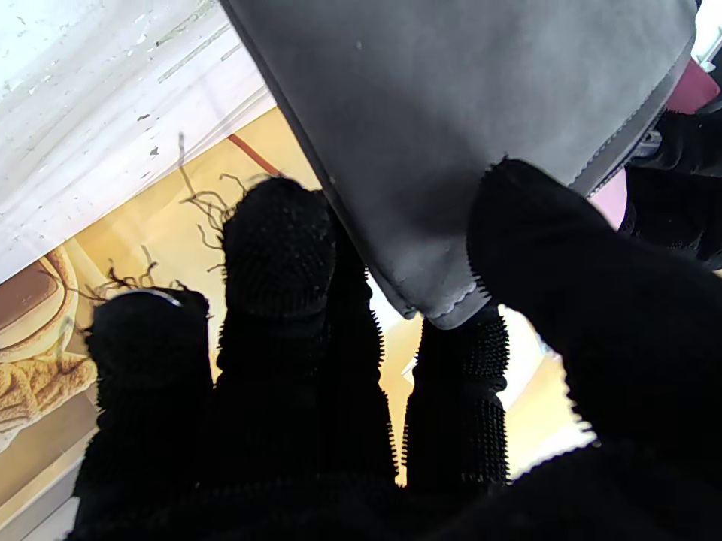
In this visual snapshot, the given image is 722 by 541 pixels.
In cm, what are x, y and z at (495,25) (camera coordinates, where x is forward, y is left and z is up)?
(10.9, -3.5, 6.4)

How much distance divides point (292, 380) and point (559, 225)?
0.060 metres

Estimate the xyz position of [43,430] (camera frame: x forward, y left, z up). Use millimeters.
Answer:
(405, 330, -167)

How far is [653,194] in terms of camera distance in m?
0.195

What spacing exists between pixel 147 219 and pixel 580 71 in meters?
0.486

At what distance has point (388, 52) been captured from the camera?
103 mm

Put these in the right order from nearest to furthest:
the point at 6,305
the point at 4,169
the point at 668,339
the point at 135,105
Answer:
the point at 668,339 → the point at 4,169 → the point at 135,105 → the point at 6,305

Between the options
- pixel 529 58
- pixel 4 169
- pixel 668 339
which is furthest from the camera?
pixel 4 169

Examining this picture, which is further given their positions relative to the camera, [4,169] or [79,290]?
[79,290]

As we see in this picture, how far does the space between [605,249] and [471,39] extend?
0.071 meters

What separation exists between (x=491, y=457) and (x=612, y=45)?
12.3 centimetres

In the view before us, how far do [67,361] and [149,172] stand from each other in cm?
22.3

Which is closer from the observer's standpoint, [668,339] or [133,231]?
[668,339]

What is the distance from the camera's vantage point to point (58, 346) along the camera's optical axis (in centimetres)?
42.6

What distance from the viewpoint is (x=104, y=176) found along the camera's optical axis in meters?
0.362

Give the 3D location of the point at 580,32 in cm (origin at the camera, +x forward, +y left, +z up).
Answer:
(11.8, -6.1, 6.7)

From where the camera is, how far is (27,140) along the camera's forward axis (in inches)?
8.82

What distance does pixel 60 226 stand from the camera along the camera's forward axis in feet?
1.281

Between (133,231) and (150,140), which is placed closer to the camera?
(150,140)

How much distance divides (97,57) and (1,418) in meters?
0.397

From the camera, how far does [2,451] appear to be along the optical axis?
1.279 ft

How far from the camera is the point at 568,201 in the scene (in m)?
0.074

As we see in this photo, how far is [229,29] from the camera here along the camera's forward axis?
0.279 metres
